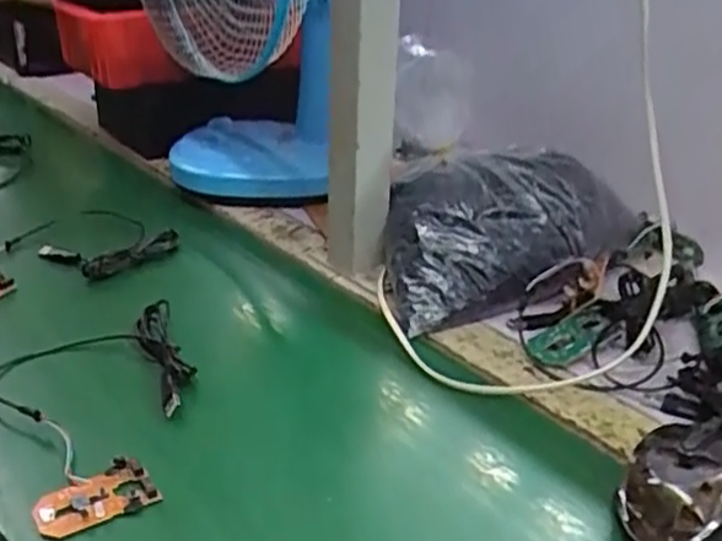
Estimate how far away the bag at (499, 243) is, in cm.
65.4
